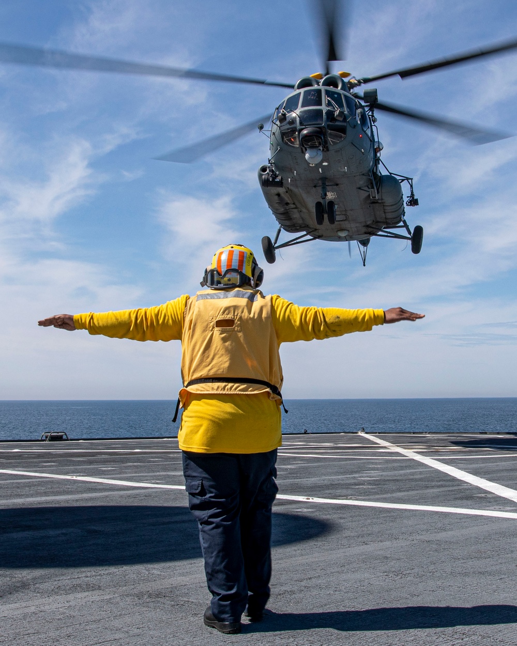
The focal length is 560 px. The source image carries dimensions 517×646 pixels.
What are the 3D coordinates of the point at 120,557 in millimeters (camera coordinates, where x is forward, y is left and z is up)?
(4480, 1095, -1868)

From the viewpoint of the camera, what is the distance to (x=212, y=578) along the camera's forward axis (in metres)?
3.25

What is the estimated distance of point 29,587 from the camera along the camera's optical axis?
372cm

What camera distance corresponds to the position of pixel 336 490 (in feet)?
26.3

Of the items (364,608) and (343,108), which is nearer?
(364,608)

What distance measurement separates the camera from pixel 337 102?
15109 mm

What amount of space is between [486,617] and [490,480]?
6181 millimetres

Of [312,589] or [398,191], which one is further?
[398,191]

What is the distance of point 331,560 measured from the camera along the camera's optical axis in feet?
14.5

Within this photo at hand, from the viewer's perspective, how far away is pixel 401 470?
34.8ft

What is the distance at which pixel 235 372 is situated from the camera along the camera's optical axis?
11.7 ft

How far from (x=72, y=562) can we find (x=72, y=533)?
1069 mm

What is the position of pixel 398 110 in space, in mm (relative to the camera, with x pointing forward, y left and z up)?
(17781, -4411, 6694)

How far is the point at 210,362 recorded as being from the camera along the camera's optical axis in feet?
11.8

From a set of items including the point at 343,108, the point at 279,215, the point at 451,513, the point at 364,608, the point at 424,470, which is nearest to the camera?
the point at 364,608

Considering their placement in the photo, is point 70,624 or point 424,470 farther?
point 424,470

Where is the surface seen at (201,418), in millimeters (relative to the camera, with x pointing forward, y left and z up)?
(3494, 351, -591)

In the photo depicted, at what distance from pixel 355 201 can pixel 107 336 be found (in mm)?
14448

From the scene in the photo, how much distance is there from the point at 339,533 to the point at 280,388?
7.66ft

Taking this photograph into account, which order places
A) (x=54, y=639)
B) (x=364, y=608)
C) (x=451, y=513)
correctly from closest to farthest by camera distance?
(x=54, y=639), (x=364, y=608), (x=451, y=513)

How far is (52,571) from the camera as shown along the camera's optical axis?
4.09 m

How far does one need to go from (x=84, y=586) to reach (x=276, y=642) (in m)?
1.52

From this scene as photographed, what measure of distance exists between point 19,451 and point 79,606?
1362cm
